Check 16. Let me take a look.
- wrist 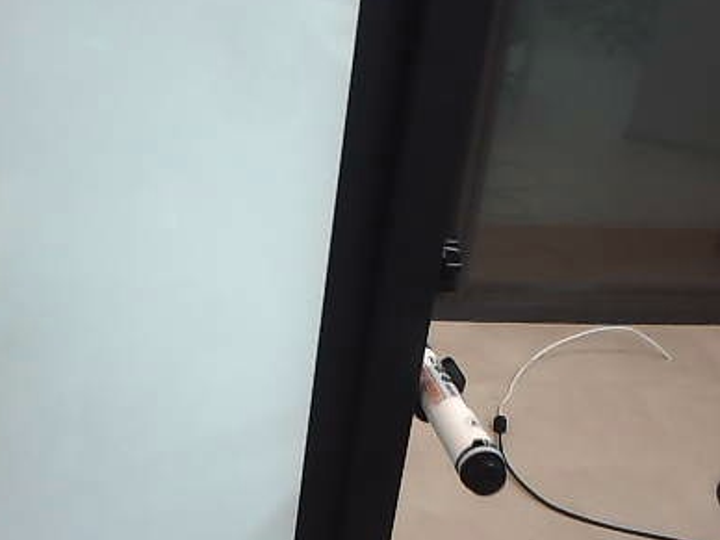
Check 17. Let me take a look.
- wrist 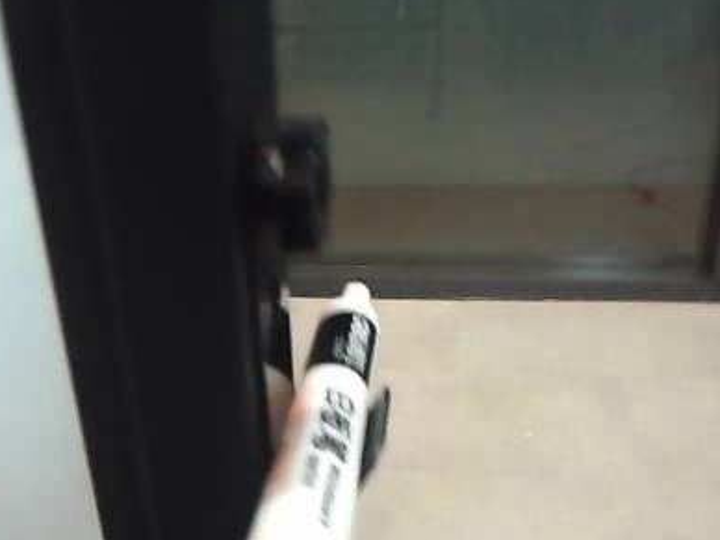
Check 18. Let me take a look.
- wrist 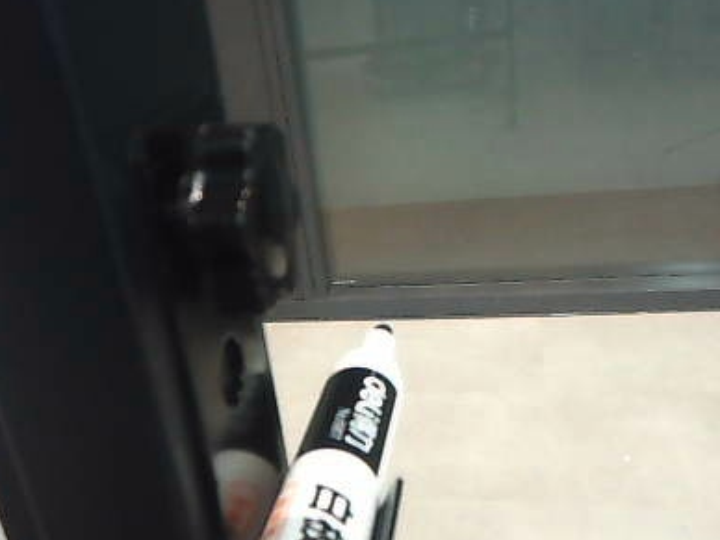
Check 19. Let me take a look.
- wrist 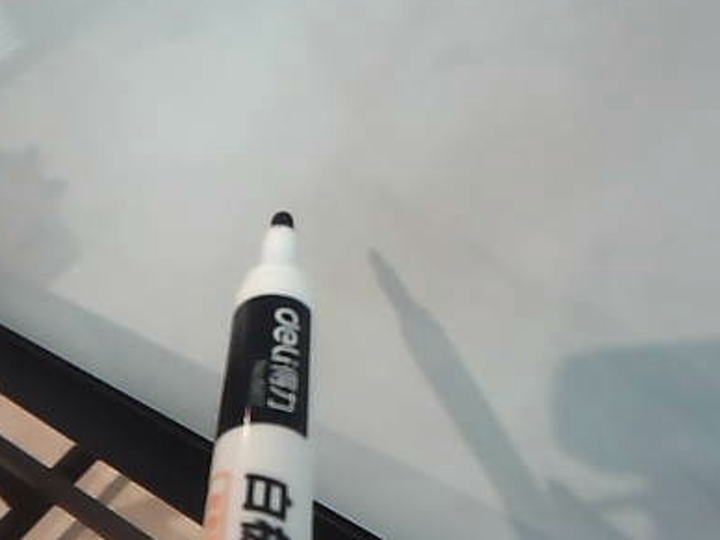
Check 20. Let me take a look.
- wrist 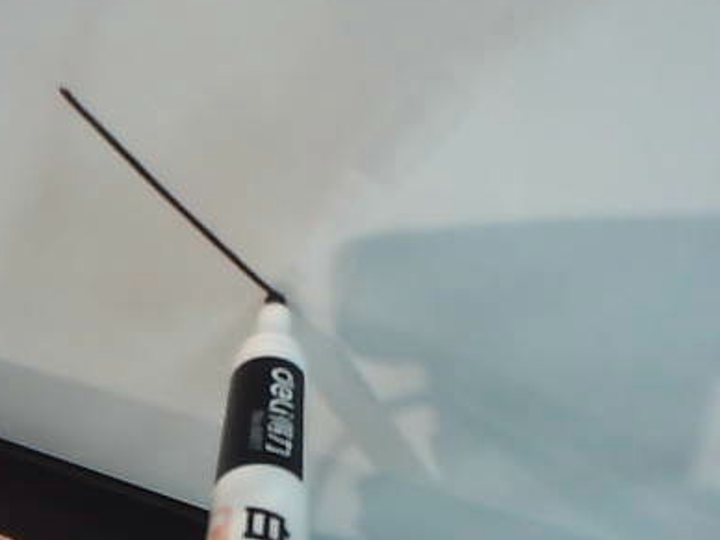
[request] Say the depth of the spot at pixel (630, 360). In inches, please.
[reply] About 6.0 in.
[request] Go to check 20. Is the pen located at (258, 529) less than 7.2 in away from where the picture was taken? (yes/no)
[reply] Yes.
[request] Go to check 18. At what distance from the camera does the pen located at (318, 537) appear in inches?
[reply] Close to 4.3 in.
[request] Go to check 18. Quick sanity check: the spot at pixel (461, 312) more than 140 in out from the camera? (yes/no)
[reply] No.
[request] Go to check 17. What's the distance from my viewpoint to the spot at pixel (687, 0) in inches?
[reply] Close to 65.1 in.
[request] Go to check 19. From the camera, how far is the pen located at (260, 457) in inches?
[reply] The pen located at (260, 457) sits about 4.4 in away.
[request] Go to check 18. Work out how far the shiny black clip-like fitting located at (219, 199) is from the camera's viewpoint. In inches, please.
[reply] Its depth is about 3.5 in.
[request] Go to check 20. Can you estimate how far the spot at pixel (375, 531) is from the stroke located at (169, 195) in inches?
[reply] About 5.8 in apart.
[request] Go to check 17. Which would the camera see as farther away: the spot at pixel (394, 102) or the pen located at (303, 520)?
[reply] The spot at pixel (394, 102) is deeper.
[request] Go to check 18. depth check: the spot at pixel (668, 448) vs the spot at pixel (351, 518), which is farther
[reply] It's the spot at pixel (668, 448).
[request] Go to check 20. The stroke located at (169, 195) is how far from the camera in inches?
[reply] 6.7 in.
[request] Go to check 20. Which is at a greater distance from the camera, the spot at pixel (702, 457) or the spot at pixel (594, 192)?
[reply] The farther one is the spot at pixel (702, 457).
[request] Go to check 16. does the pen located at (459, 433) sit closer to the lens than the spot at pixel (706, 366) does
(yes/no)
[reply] Yes.
